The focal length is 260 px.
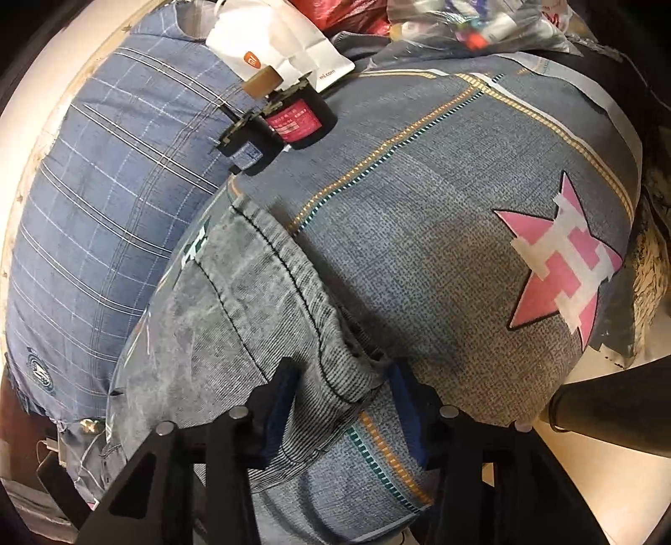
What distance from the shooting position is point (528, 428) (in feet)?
0.204

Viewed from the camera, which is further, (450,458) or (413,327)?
(413,327)

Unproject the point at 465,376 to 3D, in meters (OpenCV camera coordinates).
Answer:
(0.052, 0.035, 0.092)

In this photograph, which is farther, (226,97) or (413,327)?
(226,97)

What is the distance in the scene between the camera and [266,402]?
8.9cm

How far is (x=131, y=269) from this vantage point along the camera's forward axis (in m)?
0.399

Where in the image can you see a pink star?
(562, 268)

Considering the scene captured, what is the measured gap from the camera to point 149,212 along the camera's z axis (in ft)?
1.220

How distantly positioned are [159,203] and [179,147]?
11.0 cm

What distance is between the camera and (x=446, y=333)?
10.3 cm

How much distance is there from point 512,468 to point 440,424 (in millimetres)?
31

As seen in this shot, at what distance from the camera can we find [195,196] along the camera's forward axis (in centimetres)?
40.2

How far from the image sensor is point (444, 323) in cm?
10.5

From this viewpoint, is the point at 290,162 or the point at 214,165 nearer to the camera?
the point at 290,162

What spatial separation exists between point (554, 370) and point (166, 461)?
137mm

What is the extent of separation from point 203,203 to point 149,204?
110 mm

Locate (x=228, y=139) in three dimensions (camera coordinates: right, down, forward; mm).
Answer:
(-118, -162, 225)

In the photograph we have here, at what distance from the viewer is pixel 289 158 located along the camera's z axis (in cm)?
24.5
